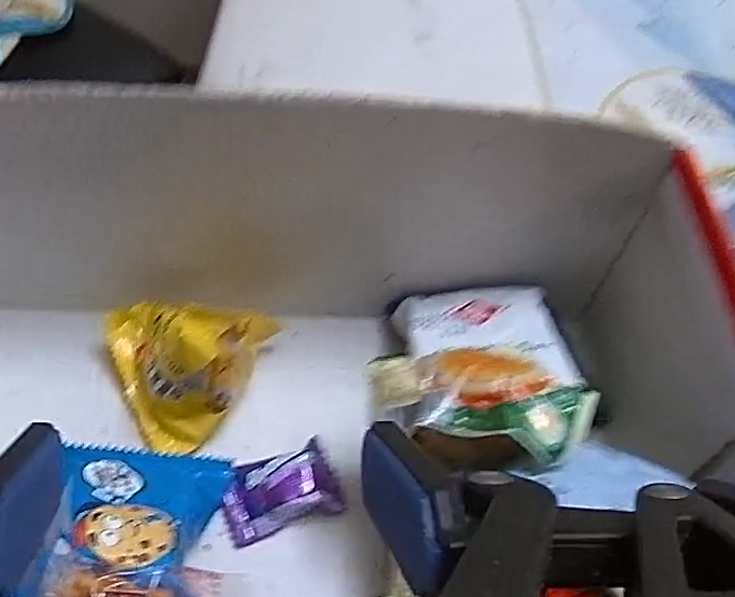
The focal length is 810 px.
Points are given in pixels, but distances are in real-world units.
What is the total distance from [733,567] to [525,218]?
0.714 feet

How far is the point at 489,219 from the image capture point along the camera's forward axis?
292 mm

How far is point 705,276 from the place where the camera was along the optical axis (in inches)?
9.97

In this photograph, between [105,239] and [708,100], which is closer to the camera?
[105,239]

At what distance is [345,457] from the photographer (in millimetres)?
292

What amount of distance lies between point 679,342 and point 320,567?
0.145 metres

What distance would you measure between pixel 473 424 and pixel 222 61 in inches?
10.46

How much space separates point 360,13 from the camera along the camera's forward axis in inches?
18.21

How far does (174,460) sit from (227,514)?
0.026 meters

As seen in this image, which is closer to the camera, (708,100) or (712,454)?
(712,454)

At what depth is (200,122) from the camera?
24.2cm

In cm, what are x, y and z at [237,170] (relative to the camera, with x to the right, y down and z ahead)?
(-4.2, -4.2, 25.9)

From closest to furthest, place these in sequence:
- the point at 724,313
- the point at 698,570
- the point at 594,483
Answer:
the point at 698,570
the point at 594,483
the point at 724,313

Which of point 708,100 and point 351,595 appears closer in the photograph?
point 351,595

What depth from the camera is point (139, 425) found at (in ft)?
0.920

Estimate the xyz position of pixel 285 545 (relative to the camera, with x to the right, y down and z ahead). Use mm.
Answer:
(-26, 85, 267)

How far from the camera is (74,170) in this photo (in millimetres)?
248

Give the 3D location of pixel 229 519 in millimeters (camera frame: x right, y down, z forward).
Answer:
(-45, 76, 267)

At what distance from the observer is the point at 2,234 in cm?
26.6

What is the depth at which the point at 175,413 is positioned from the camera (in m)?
0.277

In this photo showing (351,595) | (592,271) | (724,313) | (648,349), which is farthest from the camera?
(592,271)

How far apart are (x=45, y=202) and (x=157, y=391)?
0.252ft

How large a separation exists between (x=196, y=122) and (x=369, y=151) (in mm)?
57
